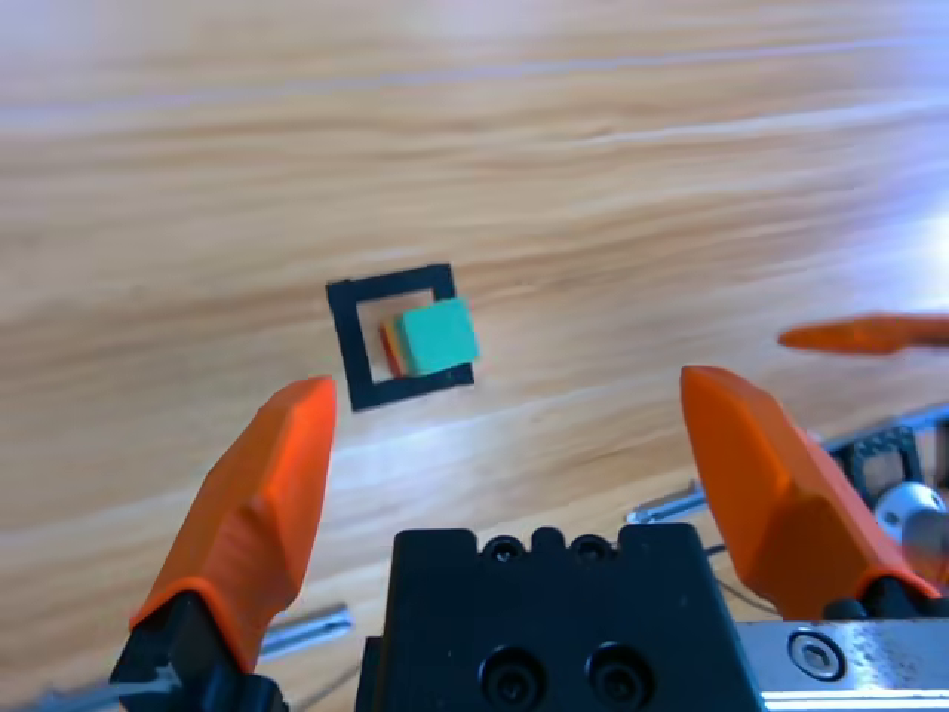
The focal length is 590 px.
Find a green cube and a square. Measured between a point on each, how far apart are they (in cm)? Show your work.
Green cube: at (436, 333), depth ≈ 39.7 cm
Square: at (366, 393), depth ≈ 45.9 cm
Offset in the image plane ≈ 7.4 cm
Depth offset = 45.9 - 39.7 = 6.2 cm
Total distance = √(offset in the image plane² + depth offset²) = √(7.4² + 6.2²) = 9.7 cm
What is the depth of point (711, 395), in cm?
12.1
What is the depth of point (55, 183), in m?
0.41
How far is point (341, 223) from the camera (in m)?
0.46
